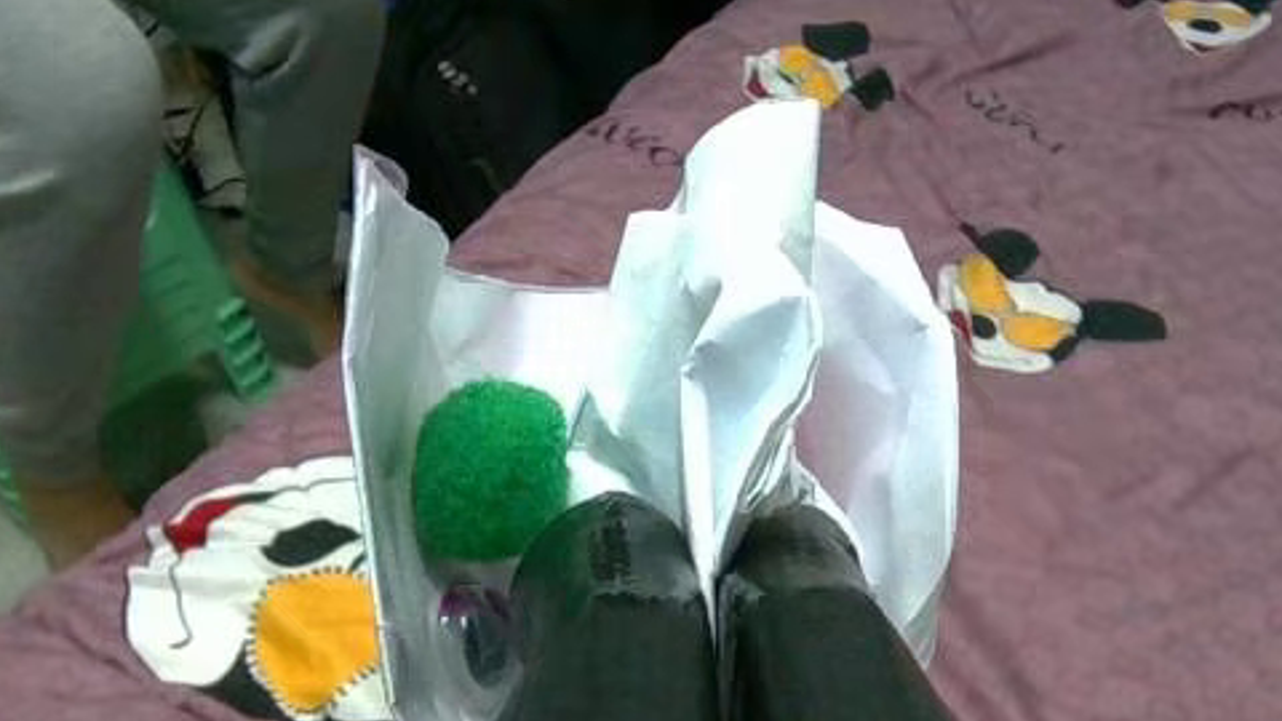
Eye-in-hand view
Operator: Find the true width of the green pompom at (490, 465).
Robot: ~0.6 inches
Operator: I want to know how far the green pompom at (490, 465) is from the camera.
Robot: ~4.2 inches
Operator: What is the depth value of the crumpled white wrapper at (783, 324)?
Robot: ~3.4 inches
